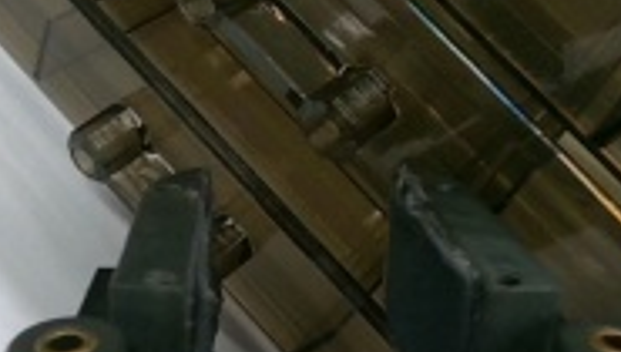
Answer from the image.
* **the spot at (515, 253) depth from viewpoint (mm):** 76
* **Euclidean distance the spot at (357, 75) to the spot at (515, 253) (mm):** 34
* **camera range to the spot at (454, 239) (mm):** 80
